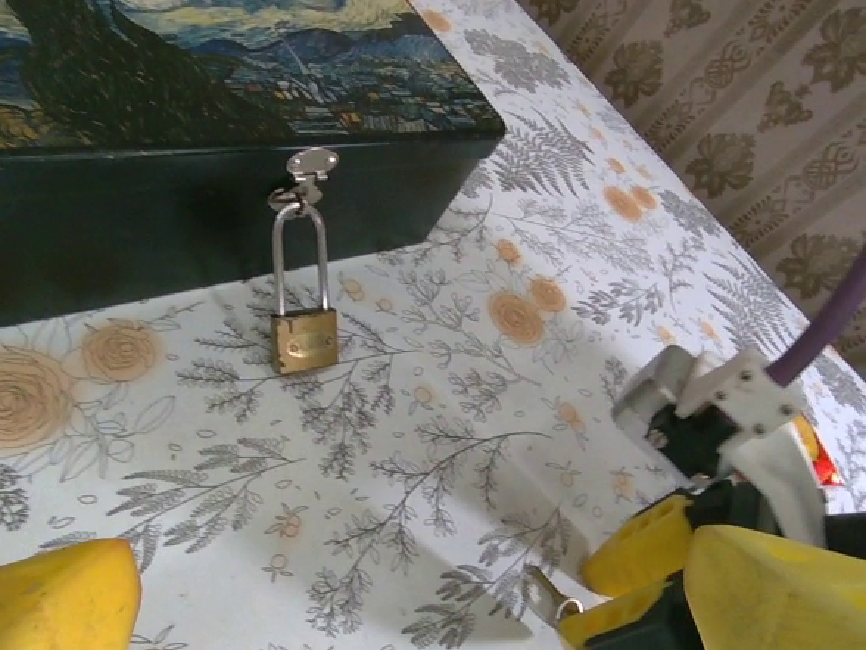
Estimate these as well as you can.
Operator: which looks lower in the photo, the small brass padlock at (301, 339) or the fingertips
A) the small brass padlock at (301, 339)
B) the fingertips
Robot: B
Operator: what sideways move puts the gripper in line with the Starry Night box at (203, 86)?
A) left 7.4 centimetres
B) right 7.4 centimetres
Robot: A
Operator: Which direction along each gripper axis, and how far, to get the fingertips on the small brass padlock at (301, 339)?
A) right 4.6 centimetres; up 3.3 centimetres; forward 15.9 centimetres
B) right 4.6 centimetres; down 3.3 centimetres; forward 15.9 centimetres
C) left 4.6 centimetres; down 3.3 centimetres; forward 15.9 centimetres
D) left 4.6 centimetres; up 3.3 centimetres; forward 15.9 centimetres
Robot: C
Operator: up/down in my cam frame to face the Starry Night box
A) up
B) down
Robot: A
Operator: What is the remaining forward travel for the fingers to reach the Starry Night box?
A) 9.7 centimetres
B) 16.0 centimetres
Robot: B
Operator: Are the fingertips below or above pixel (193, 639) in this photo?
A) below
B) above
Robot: B
